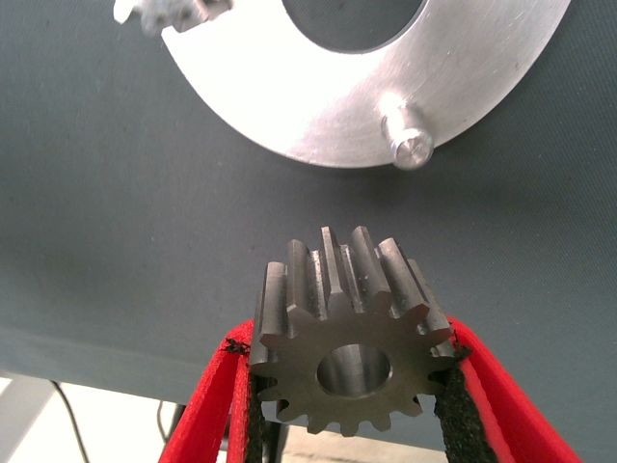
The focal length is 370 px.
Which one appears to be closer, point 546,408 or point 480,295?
point 480,295

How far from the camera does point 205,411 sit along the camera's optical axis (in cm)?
6.7

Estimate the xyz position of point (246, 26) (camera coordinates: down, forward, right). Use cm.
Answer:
(-6.7, 12.3, -2.3)

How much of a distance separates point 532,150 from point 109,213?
19.5 cm

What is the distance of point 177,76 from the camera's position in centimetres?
14.2

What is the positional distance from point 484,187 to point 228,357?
13.2 cm

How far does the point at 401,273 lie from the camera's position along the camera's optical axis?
77mm

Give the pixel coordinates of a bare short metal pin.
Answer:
(410, 145)

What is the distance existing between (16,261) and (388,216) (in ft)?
0.676

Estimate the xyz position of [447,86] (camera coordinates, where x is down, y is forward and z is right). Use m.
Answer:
(-0.050, 0.131, 0.047)

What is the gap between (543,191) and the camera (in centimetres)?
16.0

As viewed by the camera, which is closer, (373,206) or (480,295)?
(373,206)

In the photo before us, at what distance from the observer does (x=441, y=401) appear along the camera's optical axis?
0.082 metres

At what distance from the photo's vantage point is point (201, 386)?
0.070 metres

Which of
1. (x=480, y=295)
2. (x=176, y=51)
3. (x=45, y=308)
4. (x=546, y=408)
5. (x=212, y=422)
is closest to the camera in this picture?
(x=212, y=422)

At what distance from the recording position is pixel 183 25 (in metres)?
0.100

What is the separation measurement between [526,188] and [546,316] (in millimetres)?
88

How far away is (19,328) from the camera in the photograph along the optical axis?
24.2 cm

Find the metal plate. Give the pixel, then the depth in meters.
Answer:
(318, 107), 0.138 meters
